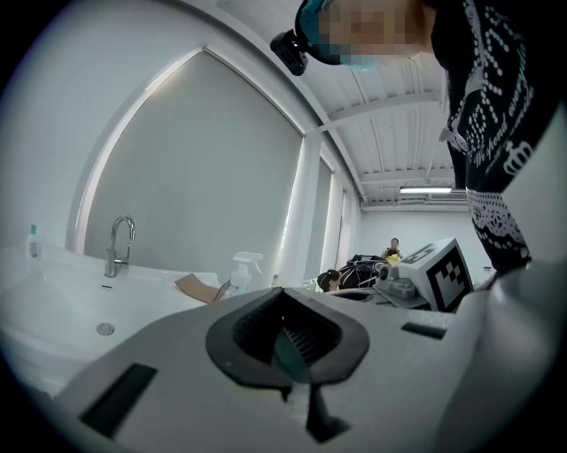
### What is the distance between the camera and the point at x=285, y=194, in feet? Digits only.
4.9

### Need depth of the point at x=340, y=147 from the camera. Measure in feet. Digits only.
6.5

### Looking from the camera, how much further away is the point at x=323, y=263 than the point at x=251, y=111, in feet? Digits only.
3.3

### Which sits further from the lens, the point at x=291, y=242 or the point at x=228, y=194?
point at x=291, y=242

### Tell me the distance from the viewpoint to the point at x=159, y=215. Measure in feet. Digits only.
2.0

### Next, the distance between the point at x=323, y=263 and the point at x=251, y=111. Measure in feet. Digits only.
7.4

